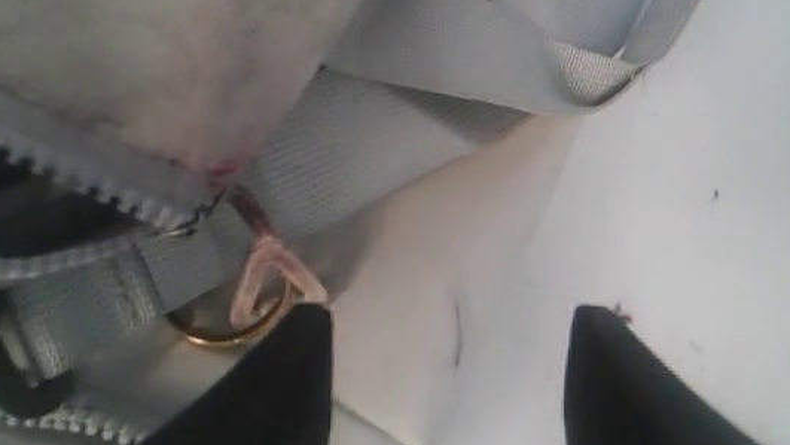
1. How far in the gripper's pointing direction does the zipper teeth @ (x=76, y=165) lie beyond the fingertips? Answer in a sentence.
Measured along the approach axis, the fingertips are short of the zipper teeth @ (x=76, y=165) by 0.011 m.
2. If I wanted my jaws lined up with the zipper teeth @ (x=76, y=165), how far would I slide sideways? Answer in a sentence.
The lateral move that lines the hand up with the zipper teeth @ (x=76, y=165) is 0.061 m left.
